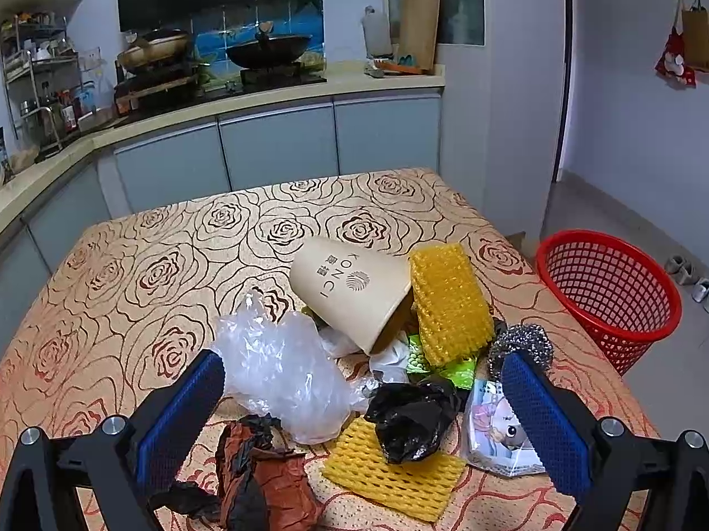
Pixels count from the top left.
Input: If the robot kept only the left half of the image, would the part of the rose-pattern cloth near (138, 294) still be visible?
Output: yes
Input: For a person standing where the camera is and facing the same way, which hand, left or right, is nearer to the basket near (620, 294)?
Output: right
